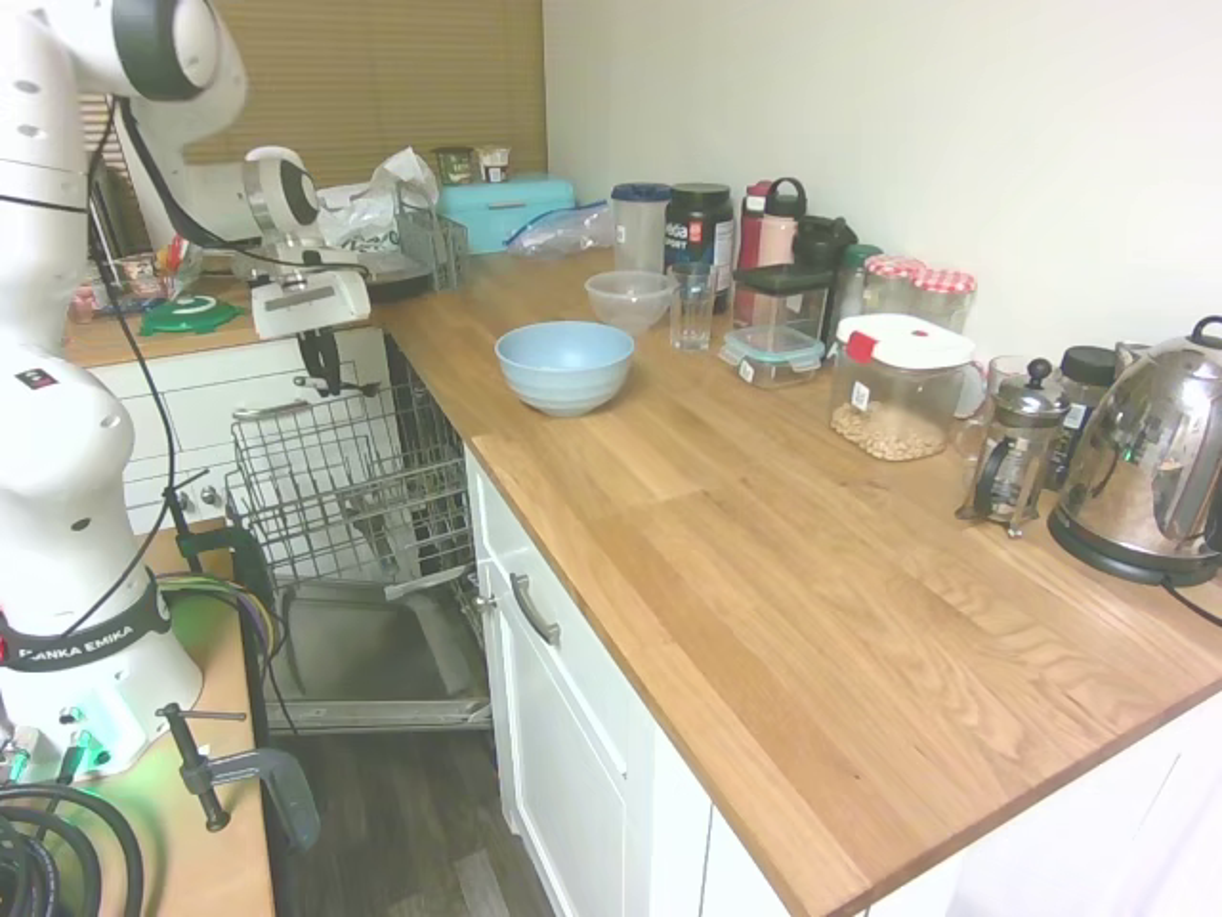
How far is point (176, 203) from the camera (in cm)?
92.7
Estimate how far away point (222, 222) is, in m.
0.96
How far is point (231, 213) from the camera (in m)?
0.96
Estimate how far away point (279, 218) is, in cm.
97.9
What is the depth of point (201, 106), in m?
0.76
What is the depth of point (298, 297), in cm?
109.7
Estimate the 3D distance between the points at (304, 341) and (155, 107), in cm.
40.1
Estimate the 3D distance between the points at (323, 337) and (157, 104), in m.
0.39
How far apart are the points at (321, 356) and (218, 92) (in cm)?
41.6
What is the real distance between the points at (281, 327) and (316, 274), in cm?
11.7
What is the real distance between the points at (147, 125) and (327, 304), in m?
0.33
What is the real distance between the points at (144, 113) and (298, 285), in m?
0.32
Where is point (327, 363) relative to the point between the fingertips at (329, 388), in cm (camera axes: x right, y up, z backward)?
0.5, 3.5, 2.1
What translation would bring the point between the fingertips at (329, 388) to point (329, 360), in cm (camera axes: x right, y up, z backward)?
0.7, 4.1, 1.8
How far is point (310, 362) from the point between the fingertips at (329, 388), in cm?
4.8
